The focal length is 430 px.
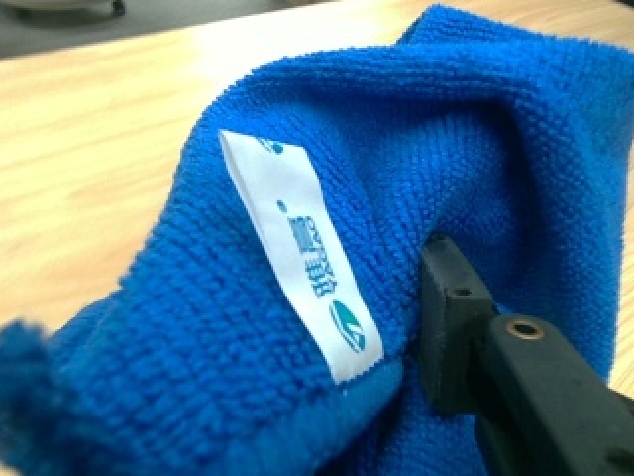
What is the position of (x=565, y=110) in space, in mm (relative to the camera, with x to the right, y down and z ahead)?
(55, -28, 93)

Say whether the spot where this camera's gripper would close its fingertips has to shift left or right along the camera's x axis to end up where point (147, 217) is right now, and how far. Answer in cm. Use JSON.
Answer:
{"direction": "left", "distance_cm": 10.8}

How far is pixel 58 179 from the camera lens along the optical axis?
0.261m

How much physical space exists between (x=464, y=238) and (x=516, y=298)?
25 mm

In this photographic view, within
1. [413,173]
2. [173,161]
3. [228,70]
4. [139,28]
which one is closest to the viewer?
[413,173]

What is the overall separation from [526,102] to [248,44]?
1.125ft

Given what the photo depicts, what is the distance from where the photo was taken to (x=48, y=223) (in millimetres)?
238

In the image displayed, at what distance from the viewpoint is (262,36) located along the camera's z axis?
399mm

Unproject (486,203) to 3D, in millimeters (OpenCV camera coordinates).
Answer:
(46, -9, 114)

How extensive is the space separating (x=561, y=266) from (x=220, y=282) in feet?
0.273

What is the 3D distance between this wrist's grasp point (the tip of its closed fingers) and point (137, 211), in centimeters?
17.7

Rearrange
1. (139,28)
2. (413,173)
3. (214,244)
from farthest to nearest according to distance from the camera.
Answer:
1. (139,28)
2. (413,173)
3. (214,244)

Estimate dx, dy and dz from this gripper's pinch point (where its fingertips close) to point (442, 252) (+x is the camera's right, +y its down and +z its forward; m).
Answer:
(0.015, -0.004, -0.019)

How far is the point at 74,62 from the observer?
0.349 metres

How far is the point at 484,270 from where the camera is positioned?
0.123 metres

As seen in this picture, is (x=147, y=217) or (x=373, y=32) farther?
(x=373, y=32)

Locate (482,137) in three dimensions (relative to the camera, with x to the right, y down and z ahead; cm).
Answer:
(4.0, -2.4, 10.3)

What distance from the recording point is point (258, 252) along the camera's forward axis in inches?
3.27

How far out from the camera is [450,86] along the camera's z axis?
0.327 feet

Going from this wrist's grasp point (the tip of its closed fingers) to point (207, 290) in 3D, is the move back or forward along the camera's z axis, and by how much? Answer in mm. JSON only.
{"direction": "back", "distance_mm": 37}

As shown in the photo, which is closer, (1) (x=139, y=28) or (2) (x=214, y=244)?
(2) (x=214, y=244)

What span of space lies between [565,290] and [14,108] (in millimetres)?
355

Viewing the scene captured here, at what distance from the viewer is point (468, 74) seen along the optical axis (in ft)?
0.321

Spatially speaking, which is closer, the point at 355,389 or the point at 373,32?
the point at 355,389

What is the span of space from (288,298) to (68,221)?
0.207 meters

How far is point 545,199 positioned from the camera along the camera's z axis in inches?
4.01

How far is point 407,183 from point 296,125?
0.101ft
